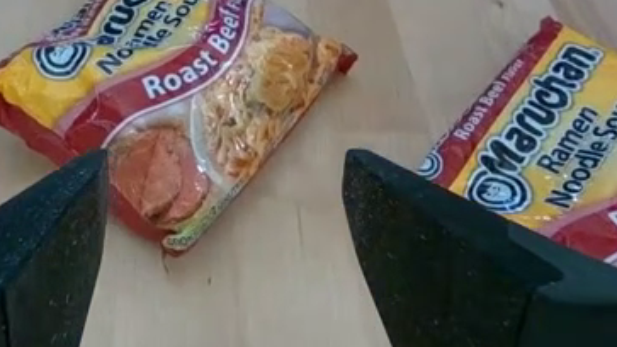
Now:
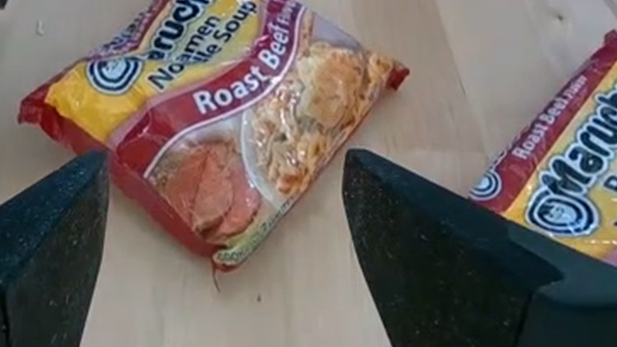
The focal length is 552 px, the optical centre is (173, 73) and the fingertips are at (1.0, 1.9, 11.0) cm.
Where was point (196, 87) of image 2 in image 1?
[145, 72]
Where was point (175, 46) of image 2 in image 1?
[125, 31]
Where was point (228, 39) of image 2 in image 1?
[178, 24]
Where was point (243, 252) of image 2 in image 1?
[192, 236]
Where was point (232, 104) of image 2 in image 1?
[181, 89]
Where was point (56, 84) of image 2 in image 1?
[2, 69]
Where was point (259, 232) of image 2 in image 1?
[208, 215]
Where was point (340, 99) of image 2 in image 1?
[290, 83]
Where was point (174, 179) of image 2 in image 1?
[122, 164]
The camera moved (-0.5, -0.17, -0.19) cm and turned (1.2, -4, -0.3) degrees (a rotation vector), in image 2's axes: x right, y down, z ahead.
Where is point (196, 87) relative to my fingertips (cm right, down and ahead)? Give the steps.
Match in image 1: (145, 72)
Lens distortion: small
Corrected for the turn = (145, 72) rotated by (-1.2, 4, 0.3) degrees = (184, 84)
Shift in x = 184 - 196 = -12 px
Pixels from centre = 184 - 173 = 11 px
Depth = (focal length · move right - pixels from centre · move ahead) / shift = (552 · (-0.5) - 11 · (-0.19)) / (-12) = (-276 - (-2.09)) / (-12) = -273.91 / (-12) = 22.8 cm
Right of the camera = (x - centre x) · depth / focal length = (196 - 173) · 22.8 / 552 = 0.9 cm
Down from the camera = (y - centre y) · depth / focal length = (87 - 73) · 22.8 / 552 = 0.6 cm
Offset = (right, down, depth) - fingertips = (0.9, 0.6, 22.8) - (1.0, 1.9, 11.0) = (-0.1, -1.3, 11.8) cm
Would the fingertips close on that exact spot? no
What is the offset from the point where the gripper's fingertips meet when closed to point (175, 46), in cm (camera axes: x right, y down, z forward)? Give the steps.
Match in image 1: (125, 31)
Lens distortion: small
Corrected for the turn = (125, 31) rotated by (-1.2, 4, 0.3) degrees = (164, 43)
Shift in x = 164 - 175 = -11 px
Pixels from centre = 164 - 173 = -9 px
Depth = (focal length · move right - pixels from centre · move ahead) / shift = (552 · (-0.5) - (-9) · (-0.19)) / (-11) = (-276 - 1.71) / (-11) = -277.71 / (-11) = 25.2 cm
Right of the camera = (x - centre x) · depth / focal length = (175 - 173) · 25.2 / 552 = 0.1 cm
Down from the camera = (y - centre y) · depth / focal length = (46 - 73) · 25.2 / 552 = -1.2 cm
Offset = (right, down, depth) - fingertips = (0.1, -1.2, 25.2) - (1.0, 1.9, 11.0) = (-0.9, -3.1, 14.2) cm
Would the fingertips close on that exact spot? no
